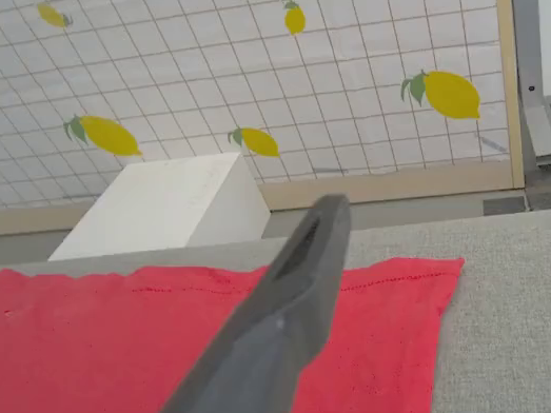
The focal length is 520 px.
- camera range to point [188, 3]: 79.7 cm
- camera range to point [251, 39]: 80.2 cm
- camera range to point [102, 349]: 34.7 cm
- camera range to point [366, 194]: 93.6 cm
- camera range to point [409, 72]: 75.3 cm
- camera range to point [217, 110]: 90.9 cm
